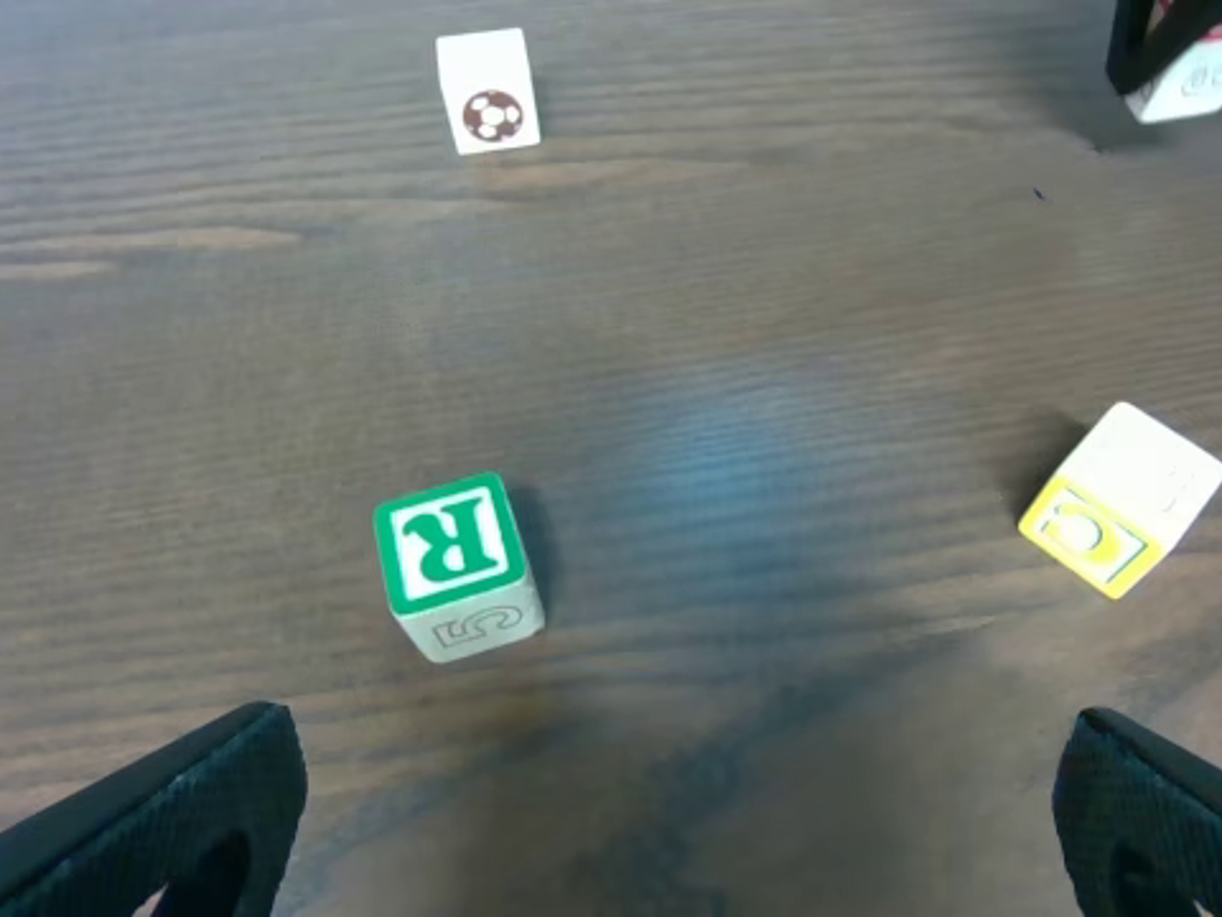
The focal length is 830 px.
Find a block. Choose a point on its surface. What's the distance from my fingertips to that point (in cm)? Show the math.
Where the fingertips would meet: at (665, 752), depth ≈ 9.5 cm
Block: at (1129, 492), depth ≈ 18.9 cm
Forward = object depth - fingertip depth = 18.9 - 9.5 = 9.4 cm
Right of the fingertips ≈ 10.6 cm
Down from the fingertips ≈ -2.6 cm
Straight-line distance = √(forward² + right² + down²) = √(9.4² + 10.6² + (-2.6)²) = 14.4 cm
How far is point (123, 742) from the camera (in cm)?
19.0
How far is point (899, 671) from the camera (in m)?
0.198
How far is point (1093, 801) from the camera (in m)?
0.088
